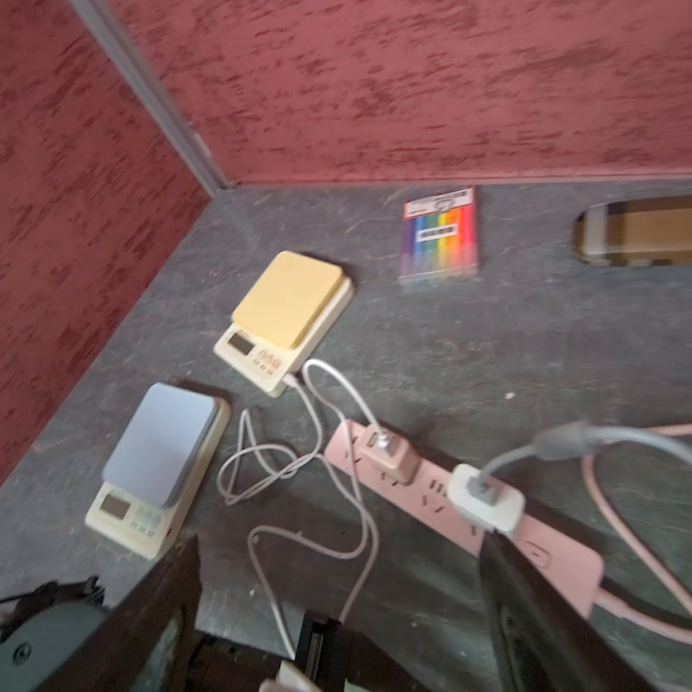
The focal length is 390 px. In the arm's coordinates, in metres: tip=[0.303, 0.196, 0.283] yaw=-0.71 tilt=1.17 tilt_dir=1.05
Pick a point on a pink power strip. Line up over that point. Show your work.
Pink power strip: at (566, 560)
Spot straight below the gripper: (480, 631)
Error right in the picture ≈ 0.069 m
Error up in the picture ≈ 0.036 m
Picture right, in the arm's axes = (cos(yaw), sin(yaw)) = (cos(-0.71), sin(-0.71)) = (0.758, -0.652)
Picture up, in the arm's axes = (-sin(yaw), cos(yaw)) = (0.652, 0.758)
Move = error right · picture right + error up · picture up = 0.069 · (0.758, -0.652) + 0.036 · (0.652, 0.758) = (0.076, -0.018) m
New position = tip + move = (0.303, 0.196) + (0.076, -0.018) = (0.379, 0.178) m
Length of the move = √(0.076² + (-0.018)²) = 0.078 m
Already lined up (within 0.02 m)? 0.078 ≥ 0.02, so no
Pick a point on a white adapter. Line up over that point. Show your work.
White adapter: at (500, 515)
Spot straight below the gripper: (480, 631)
Error right in the picture ≈ 0.034 m
Error up in the picture ≈ 0.052 m
Picture right, in the arm's axes = (cos(yaw), sin(yaw)) = (cos(-0.71), sin(-0.71)) = (0.758, -0.652)
Picture up, in the arm's axes = (-sin(yaw), cos(yaw)) = (0.652, 0.758)
Move = error right · picture right + error up · picture up = 0.034 · (0.758, -0.652) + 0.052 · (0.652, 0.758) = (0.060, 0.017) m
New position = tip + move = (0.303, 0.196) + (0.060, 0.017) = (0.363, 0.213) m
Length of the move = √(0.060² + 0.017²) = 0.062 m
Already lined up (within 0.02 m)? 0.062 ≥ 0.02, so no
